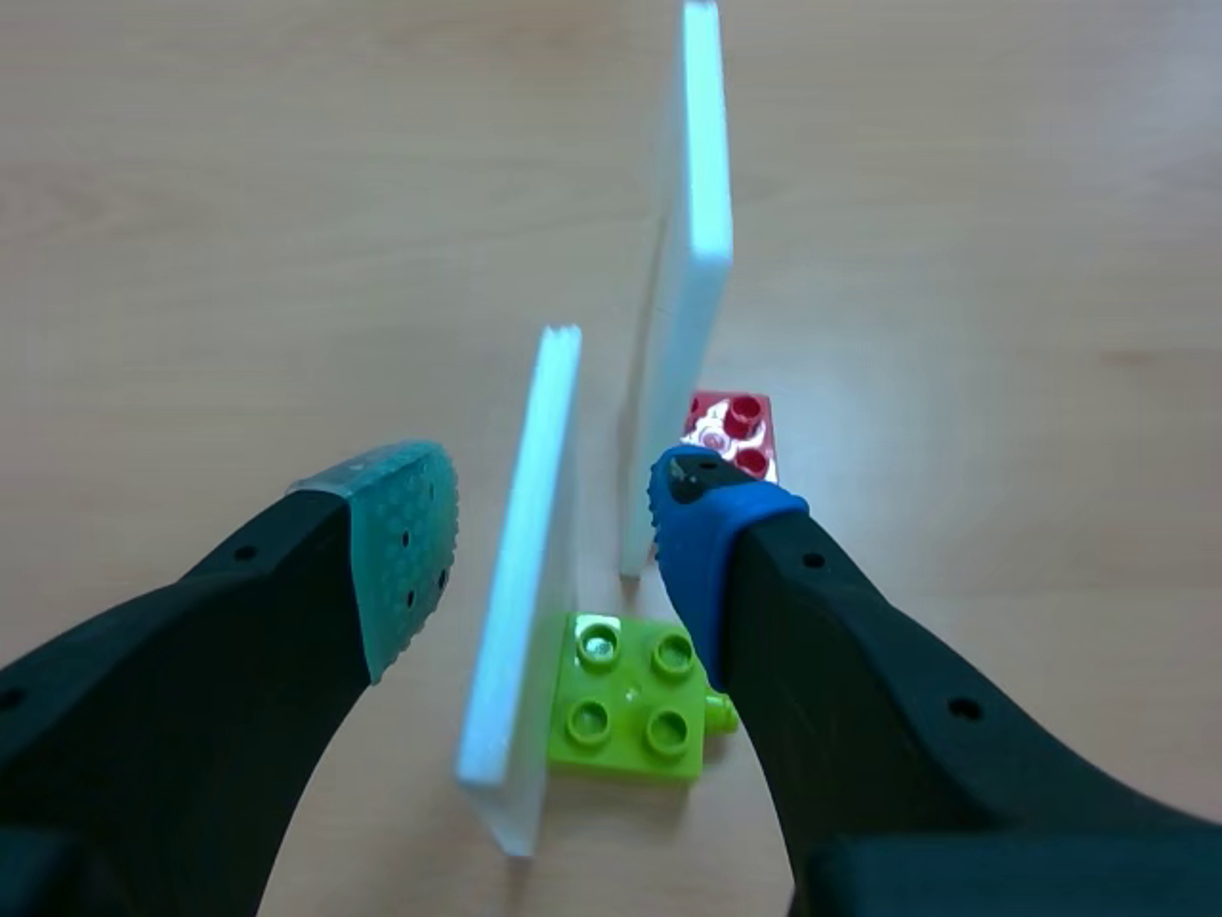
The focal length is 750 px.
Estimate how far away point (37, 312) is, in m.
0.237
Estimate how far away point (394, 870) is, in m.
0.164
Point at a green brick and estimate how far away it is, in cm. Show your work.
Pixel: (640, 702)
Endpoints: (636, 774), (654, 619)
Span in the image = √((654 - 636)² + (774 - 619)²) = 156 px
Physical span ≈ 3.2 cm
Depth = focal length · physical span / span in the image = 750 · 3.2 / 156 = 15.4 cm
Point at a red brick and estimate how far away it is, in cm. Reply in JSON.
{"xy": [730, 430], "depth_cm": 19.3}
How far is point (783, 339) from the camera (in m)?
0.242
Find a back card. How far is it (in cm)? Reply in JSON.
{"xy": [688, 230], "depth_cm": 9.9}
